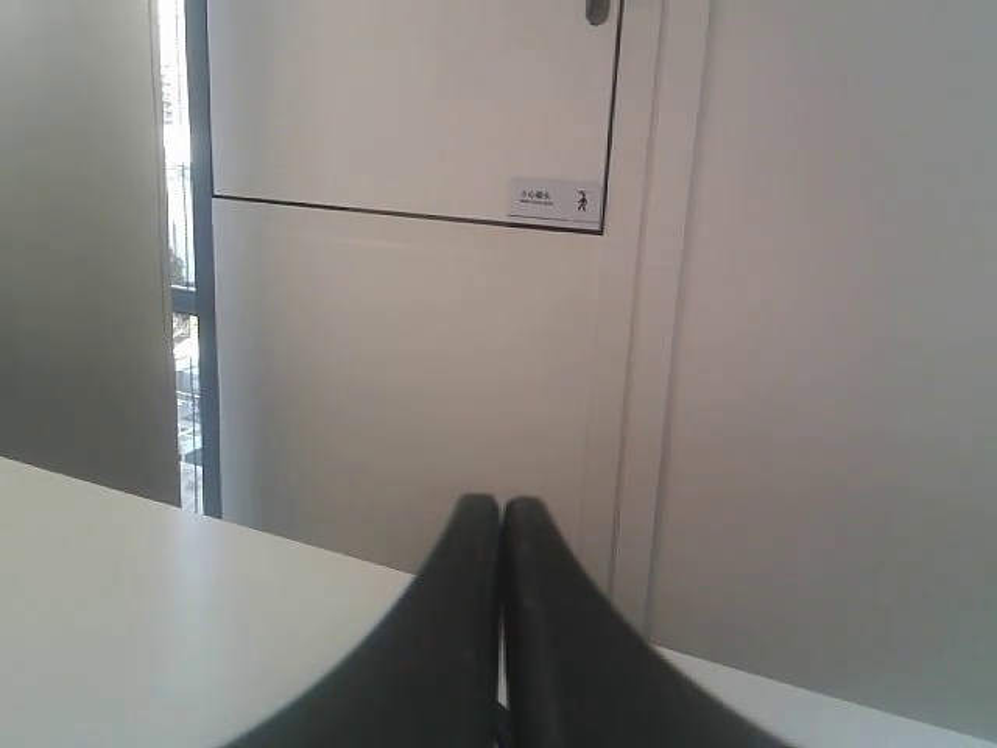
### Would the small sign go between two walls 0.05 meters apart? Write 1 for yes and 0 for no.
0

